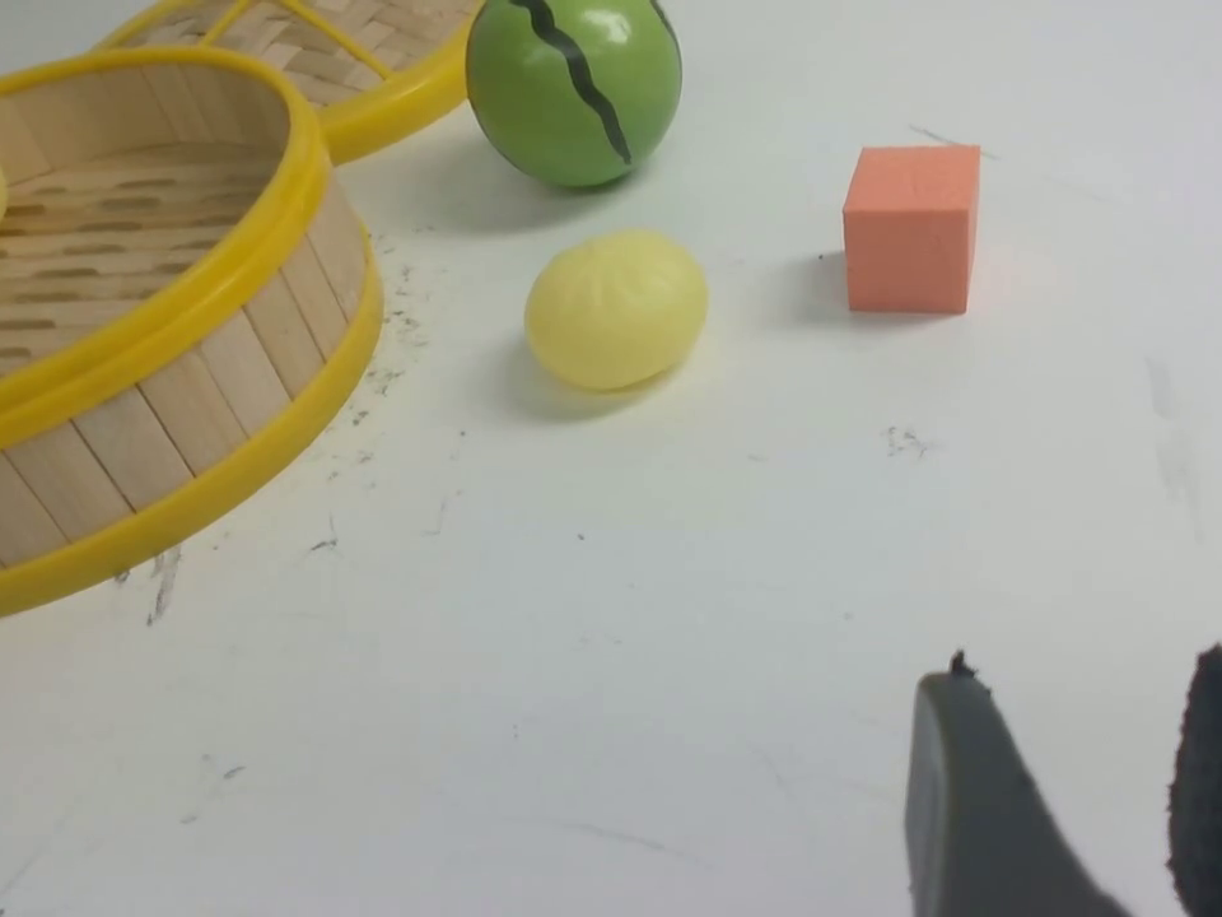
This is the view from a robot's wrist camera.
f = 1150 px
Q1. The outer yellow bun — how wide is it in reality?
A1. I'd put it at 52 mm.

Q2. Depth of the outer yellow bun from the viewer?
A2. The camera is 309 mm from the outer yellow bun.

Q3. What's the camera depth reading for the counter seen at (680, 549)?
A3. I'd say 285 mm.

